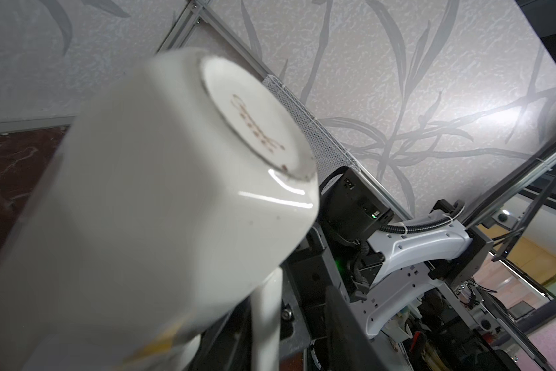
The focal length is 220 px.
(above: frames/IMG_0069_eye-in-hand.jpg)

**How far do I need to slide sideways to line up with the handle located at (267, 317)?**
8 millimetres to the left

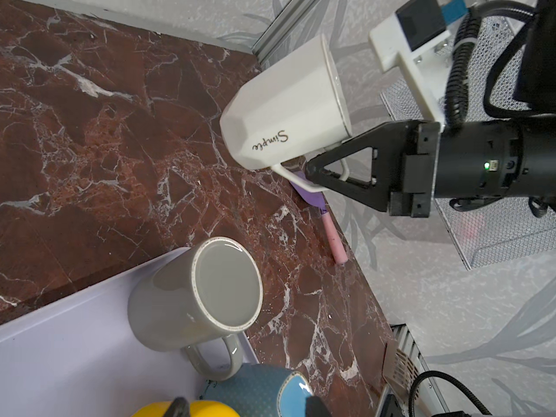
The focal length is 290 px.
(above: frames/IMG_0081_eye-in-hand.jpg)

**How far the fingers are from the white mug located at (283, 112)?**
Roughly 219 millimetres

